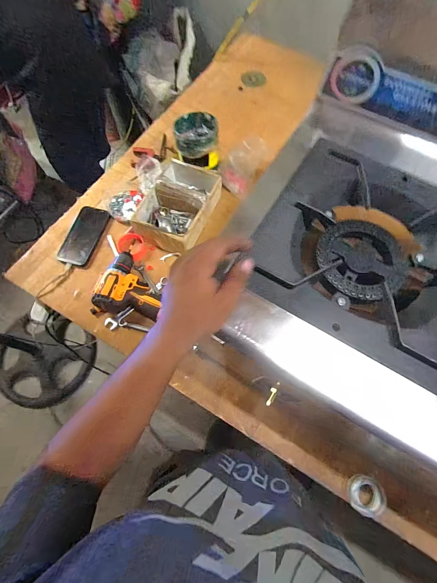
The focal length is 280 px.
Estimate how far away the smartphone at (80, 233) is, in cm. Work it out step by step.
Opposite edges: (99, 208), (69, 264)
Real size across the line of sight ≈ 16.5 cm
Apparent size = √((99 − 69)² + (264 − 208)²) = 64 px
Depth = focal length × real size / apparent size = 280 × 16.5 / 64 = 72.2 cm
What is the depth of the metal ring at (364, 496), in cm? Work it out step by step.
Opposite edges: (367, 476), (367, 517)
Real size across the line of sight ≈ 7.7 cm
Apparent size = 517 − 476 = 41 px
Depth = focal length × real size / apparent size = 280 × 7.7 / 41 = 52.6 cm
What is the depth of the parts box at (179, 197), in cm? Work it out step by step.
Opposite edges: (197, 167), (155, 247)
Real size across the line of sight ≈ 22.8 cm
Apparent size = √((197 − 155)² + (247 − 167)²) = 90 px
Depth = focal length × real size / apparent size = 280 × 22.8 / 90 = 70.9 cm
